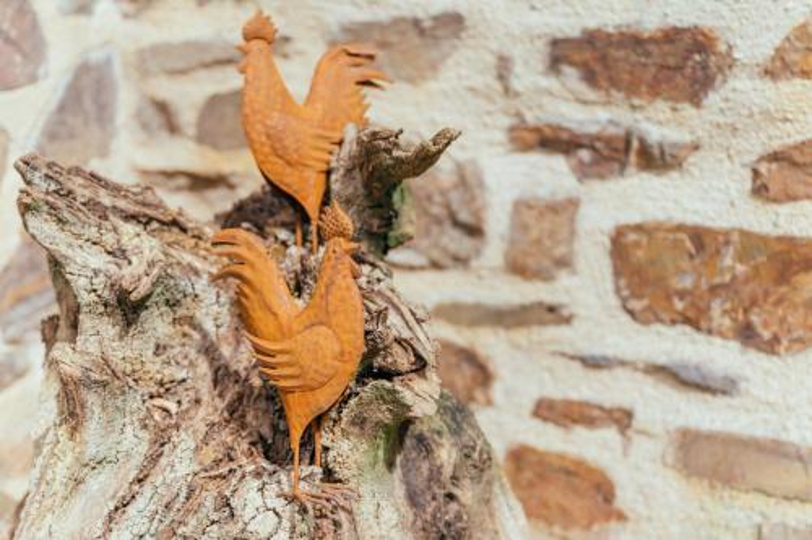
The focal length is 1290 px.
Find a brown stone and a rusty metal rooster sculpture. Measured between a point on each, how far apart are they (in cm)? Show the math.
Brown stone: at (603, 150), depth ≈ 121.0 cm
Rusty metal rooster sculpture: at (301, 333), depth ≈ 88.2 cm
Difference across the image ≈ 30.1 cm
Depth difference = 121.0 - 88.2 = 32.8 cm
Straight-line distance = √(difference across the image² + depth difference²) = √(30.1² + 32.8²) = 44.5 cm
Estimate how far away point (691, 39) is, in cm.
114.8
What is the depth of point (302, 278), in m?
0.965
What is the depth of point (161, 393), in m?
0.932
